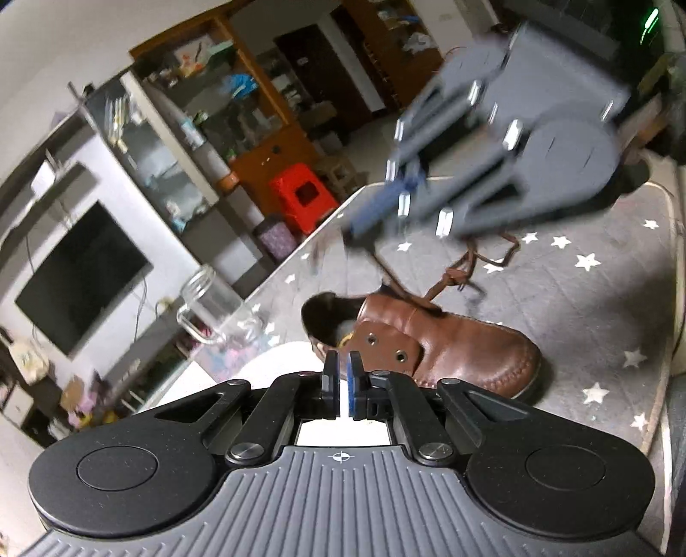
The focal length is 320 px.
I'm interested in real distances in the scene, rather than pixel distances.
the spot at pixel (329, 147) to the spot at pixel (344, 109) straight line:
32.4in
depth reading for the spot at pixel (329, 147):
157.5in
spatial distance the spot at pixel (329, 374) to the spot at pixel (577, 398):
8.9in
